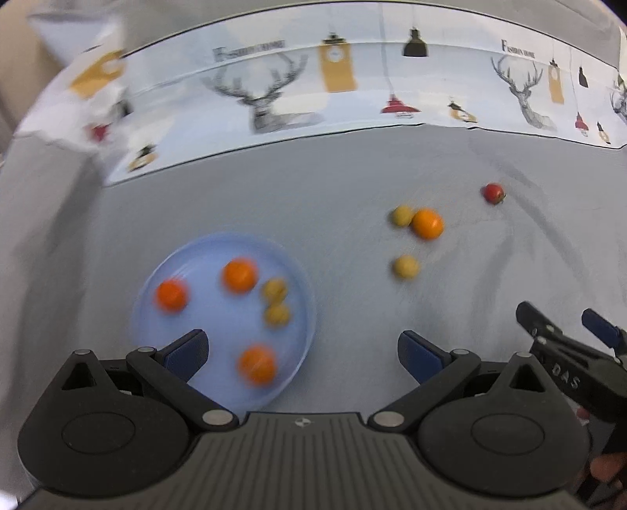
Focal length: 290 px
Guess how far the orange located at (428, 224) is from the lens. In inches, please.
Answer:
Roughly 12.8 in
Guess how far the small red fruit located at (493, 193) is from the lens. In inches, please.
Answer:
Roughly 14.1 in
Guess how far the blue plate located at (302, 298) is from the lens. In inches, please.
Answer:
Roughly 11.5 in
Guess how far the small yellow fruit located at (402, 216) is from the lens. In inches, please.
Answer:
Roughly 13.6 in
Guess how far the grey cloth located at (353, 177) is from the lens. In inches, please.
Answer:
Roughly 15.6 in
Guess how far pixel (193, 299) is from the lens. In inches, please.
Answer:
Roughly 12.2 in
